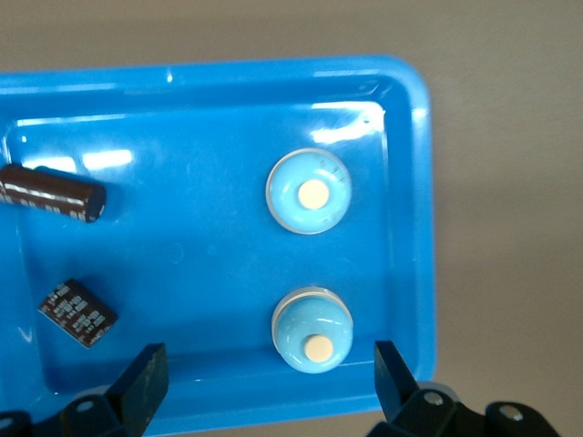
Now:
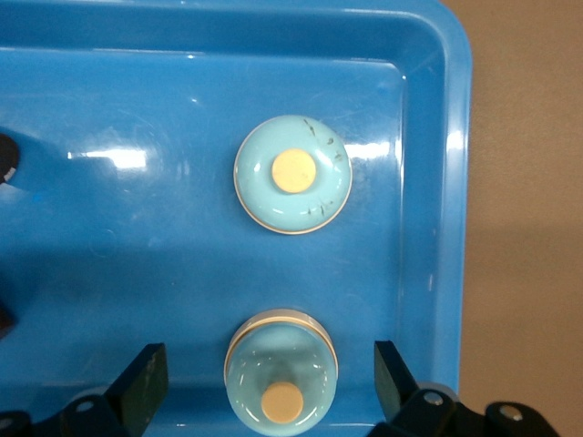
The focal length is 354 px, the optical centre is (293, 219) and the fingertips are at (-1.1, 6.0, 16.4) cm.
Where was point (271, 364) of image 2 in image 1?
[307, 325]
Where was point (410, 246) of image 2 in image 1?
[396, 231]
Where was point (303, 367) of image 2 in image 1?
[329, 325]
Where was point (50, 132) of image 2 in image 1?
[126, 175]
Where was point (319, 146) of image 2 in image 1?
[329, 174]
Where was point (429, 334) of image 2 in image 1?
[413, 289]
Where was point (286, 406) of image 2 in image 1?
[321, 350]
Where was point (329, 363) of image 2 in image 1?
[345, 320]
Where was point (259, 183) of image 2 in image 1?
[288, 203]
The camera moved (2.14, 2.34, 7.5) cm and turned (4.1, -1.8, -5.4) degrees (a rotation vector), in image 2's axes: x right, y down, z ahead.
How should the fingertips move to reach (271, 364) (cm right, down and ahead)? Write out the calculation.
In image 1: (307, 325)
Lens distortion: small
With the camera's turn undone = (307, 325) rotated by (-4.1, 1.8, 5.4) degrees = (307, 355)
Shift in x = 307 - 271 = 36 px
Pixels from centre = 307 - 293 = 14 px
Depth = (focal length * move right - pixels from centre * move ahead) / shift = (354 * 2.14 - 14 * 7.5) / 36 = (757.56 - 105) / 36 = 652.56 / 36 = 18.1 cm
Right of the camera = (x - centre x) * depth / focal length = (271 - 293) * 18.1 / 354 = -1.1 cm
Down from the camera = (y - centre y) * depth / focal length = (364 - 219) * 18.1 / 354 = 7.4 cm
From the fingertips = (right, down, depth) - fingertips = (-1.1, 7.4, 18.1) - (-1.1, 6.0, 16.4) = (0.0, 1.4, 1.7) cm
If I closed now, would that point be between the fingertips? no
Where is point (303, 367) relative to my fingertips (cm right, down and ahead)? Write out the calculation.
In image 1: (329, 325)
Lens distortion: small
With the camera's turn undone = (329, 325) rotated by (-4.1, 1.8, 5.4) degrees = (330, 357)
Shift in x = 330 - 303 = 27 px
Pixels from centre = 330 - 293 = 37 px
Depth = (focal length * move right - pixels from centre * move ahead) / shift = (354 * 2.14 - 37 * 7.5) / 27 = (757.56 - 277.5) / 27 = 480.06 / 27 = 17.8 cm
Right of the camera = (x - centre x) * depth / focal length = (303 - 293) * 17.8 / 354 = 0.5 cm
Down from the camera = (y - centre y) * depth / focal length = (367 - 219) * 17.8 / 354 = 7.4 cm
From the fingertips = (right, down, depth) - fingertips = (0.5, 7.4, 17.8) - (-1.1, 6.0, 16.4) = (1.6, 1.4, 1.4) cm
If I closed now, would that point be between the fingertips? maybe
